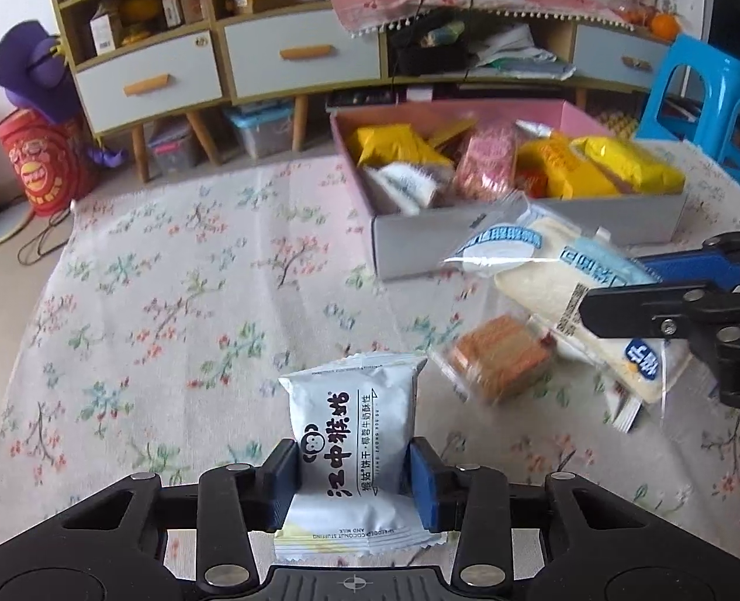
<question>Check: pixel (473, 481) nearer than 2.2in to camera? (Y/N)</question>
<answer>N</answer>
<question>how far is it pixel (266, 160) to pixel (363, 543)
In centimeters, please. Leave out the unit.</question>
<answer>114.0</answer>
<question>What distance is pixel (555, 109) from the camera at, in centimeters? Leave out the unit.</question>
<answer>40.8</answer>
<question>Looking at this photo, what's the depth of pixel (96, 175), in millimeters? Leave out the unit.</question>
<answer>1127</answer>
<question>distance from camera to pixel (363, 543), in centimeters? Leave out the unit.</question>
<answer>12.6</answer>
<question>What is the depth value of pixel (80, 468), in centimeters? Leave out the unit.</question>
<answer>18.7</answer>
